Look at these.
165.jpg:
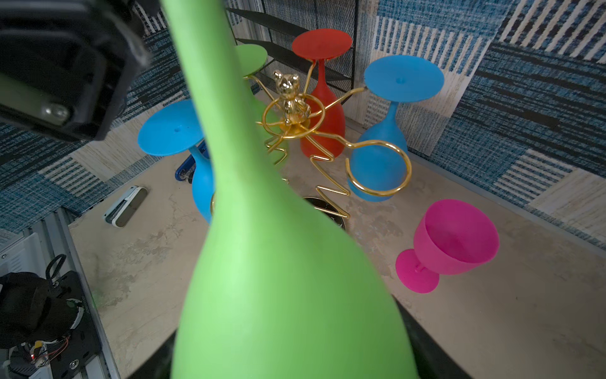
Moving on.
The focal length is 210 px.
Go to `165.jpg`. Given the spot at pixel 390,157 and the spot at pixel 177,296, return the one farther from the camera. The spot at pixel 177,296.
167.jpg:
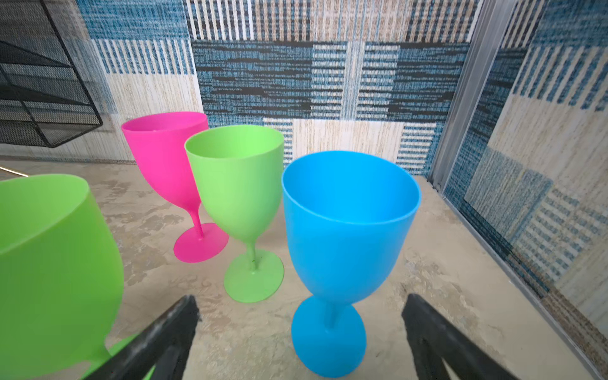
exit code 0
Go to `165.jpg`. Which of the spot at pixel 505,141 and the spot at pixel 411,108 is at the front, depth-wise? The spot at pixel 505,141.
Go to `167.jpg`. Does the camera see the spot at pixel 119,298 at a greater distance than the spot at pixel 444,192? No.
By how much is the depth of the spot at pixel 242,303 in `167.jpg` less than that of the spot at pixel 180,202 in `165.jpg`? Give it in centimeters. 30.6 cm.
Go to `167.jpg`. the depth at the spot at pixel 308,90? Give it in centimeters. 47.1 cm.
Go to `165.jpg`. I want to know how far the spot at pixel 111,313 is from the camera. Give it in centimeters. 41.9 cm.
